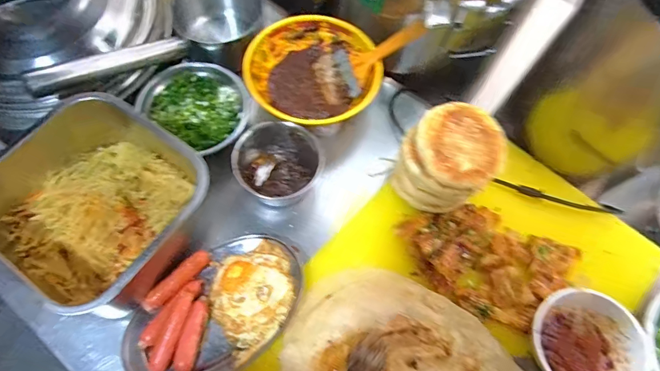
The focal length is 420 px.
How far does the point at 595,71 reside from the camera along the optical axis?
58.7 centimetres

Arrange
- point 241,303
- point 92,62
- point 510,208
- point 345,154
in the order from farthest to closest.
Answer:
point 345,154 → point 510,208 → point 92,62 → point 241,303

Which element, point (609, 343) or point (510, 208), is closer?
point (609, 343)

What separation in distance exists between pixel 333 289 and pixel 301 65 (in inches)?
14.01

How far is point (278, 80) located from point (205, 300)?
1.152 ft

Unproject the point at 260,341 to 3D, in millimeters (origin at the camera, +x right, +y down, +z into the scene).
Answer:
(-85, 190, 489)

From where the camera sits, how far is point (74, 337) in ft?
1.611

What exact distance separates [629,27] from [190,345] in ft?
2.134

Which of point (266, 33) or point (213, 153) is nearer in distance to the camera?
point (213, 153)

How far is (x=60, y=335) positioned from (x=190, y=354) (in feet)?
0.581

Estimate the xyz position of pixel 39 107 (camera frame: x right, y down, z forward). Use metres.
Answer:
(-0.429, -0.115, 0.580)

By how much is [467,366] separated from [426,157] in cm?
25.9

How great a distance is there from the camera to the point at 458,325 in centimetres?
52.8

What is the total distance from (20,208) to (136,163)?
0.155m

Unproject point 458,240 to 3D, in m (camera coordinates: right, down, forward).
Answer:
(0.167, 0.073, 0.562)

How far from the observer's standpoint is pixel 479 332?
52.6 cm

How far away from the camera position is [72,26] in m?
0.597

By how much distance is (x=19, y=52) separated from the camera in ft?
1.843

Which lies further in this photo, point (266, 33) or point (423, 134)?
point (266, 33)

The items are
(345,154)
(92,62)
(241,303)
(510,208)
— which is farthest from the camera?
(345,154)

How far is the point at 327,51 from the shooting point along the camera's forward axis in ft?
2.240

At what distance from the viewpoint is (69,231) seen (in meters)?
0.497

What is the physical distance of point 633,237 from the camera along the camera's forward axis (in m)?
0.607
